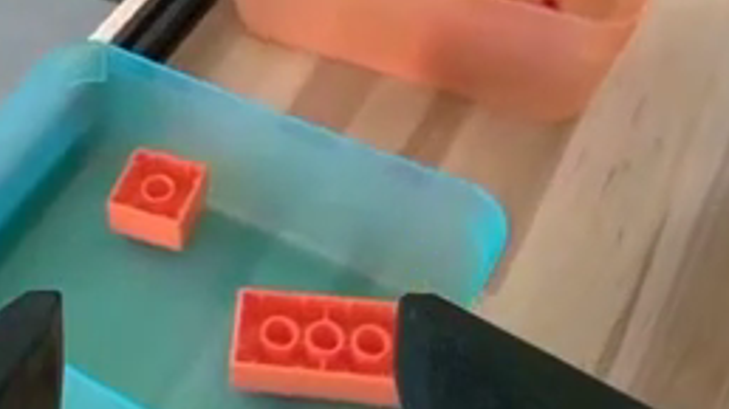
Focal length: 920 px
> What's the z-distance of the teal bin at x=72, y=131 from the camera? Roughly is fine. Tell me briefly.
Somewhere near 376 mm.
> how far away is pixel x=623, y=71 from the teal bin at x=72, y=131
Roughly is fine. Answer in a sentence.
I'd say 258 mm.
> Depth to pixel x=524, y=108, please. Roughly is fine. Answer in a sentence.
Its depth is about 439 mm.
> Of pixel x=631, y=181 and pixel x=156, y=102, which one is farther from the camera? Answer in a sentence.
My answer is pixel x=631, y=181.
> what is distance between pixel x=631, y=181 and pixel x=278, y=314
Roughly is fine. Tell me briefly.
~170 mm
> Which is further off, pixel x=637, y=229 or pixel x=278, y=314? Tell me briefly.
Probably pixel x=637, y=229.
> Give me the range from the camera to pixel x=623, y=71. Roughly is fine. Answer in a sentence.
Pixel x=623, y=71 sits about 462 mm away.
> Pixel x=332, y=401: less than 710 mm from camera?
yes
